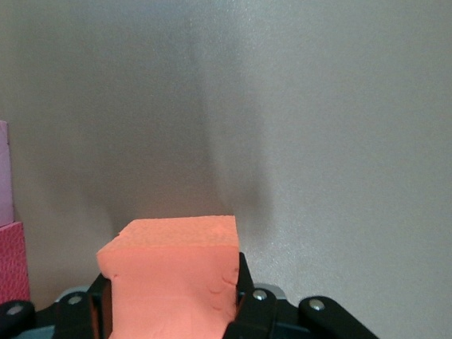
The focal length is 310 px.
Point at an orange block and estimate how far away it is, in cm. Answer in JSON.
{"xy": [173, 268], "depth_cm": 12.4}
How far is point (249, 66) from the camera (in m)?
0.180
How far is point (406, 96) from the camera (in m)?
0.175
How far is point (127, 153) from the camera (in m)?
0.184
